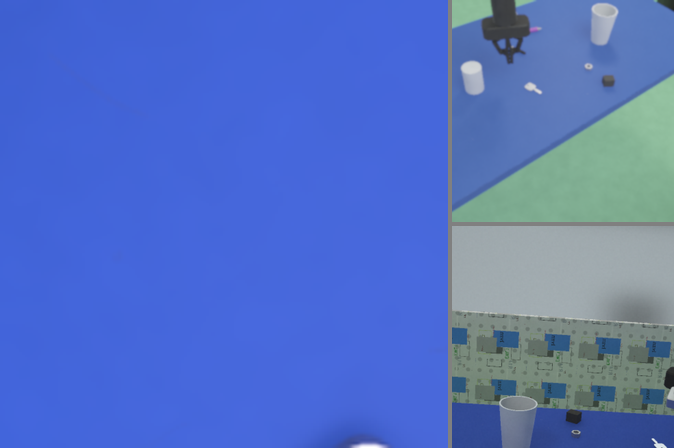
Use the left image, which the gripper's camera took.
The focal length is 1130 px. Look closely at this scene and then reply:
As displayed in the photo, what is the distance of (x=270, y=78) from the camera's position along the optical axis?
0.149 metres

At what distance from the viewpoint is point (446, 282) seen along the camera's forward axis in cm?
16.1

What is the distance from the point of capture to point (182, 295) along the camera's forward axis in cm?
15.7

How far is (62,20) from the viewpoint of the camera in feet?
0.473
